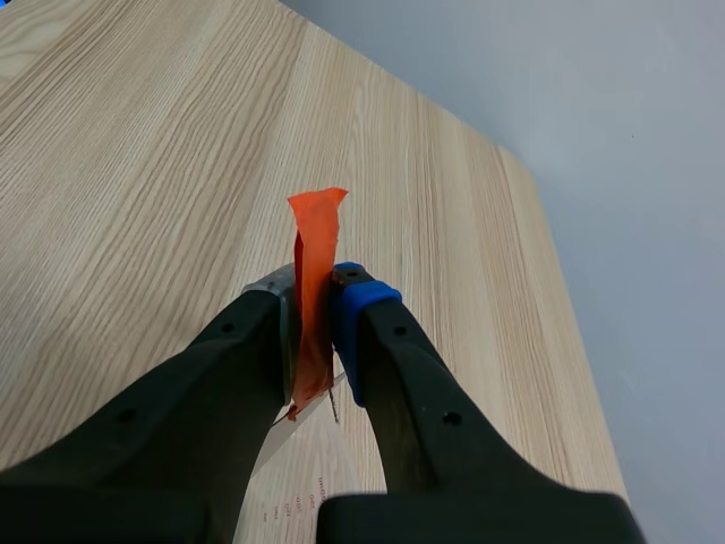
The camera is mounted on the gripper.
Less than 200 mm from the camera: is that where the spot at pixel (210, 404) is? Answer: Yes
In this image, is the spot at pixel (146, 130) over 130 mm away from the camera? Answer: Yes
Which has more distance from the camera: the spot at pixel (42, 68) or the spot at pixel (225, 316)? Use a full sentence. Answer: Of the spot at pixel (225, 316) and the spot at pixel (42, 68), the one sitting further away is the spot at pixel (42, 68).
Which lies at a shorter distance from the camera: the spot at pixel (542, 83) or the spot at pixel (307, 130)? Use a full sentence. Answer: Out of the spot at pixel (542, 83) and the spot at pixel (307, 130), closest to the camera is the spot at pixel (307, 130).
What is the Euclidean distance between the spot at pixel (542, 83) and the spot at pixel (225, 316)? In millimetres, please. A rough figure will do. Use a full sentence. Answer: Taking depth into account, the spot at pixel (542, 83) and the spot at pixel (225, 316) are 651 mm apart.
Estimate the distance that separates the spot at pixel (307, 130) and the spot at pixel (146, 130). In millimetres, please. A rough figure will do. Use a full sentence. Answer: The segment joining the spot at pixel (307, 130) and the spot at pixel (146, 130) has a length of 151 mm.
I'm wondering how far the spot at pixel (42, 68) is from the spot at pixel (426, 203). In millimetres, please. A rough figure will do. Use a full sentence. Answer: The direct distance between the spot at pixel (426, 203) and the spot at pixel (42, 68) works out to 339 mm.
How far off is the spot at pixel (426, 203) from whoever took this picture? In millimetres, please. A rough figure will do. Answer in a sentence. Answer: The distance between the camera and the spot at pixel (426, 203) comes out to 472 mm.
